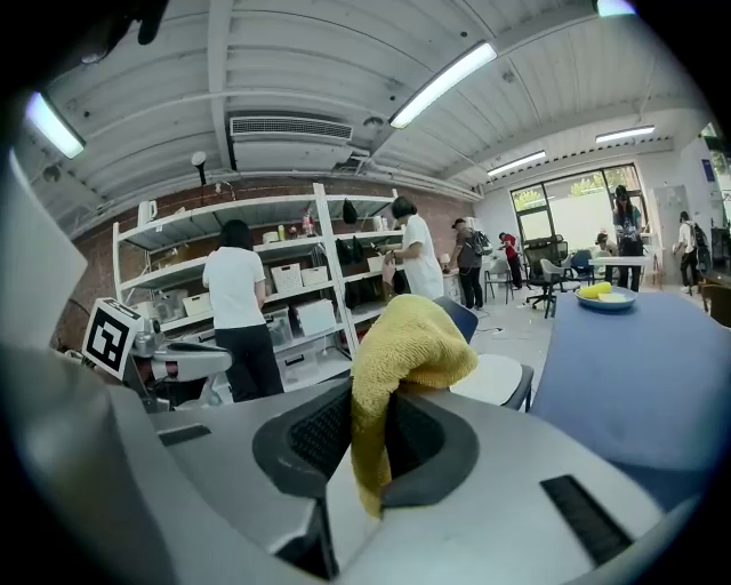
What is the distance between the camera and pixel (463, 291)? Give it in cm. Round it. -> Roughly 299cm
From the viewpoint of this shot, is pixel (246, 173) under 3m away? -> Yes
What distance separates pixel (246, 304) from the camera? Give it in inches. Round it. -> Roughly 37in
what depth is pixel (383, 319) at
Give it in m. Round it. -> Roughly 0.11m
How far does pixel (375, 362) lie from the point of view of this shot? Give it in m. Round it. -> Roughly 0.09m
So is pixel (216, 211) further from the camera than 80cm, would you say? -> Yes
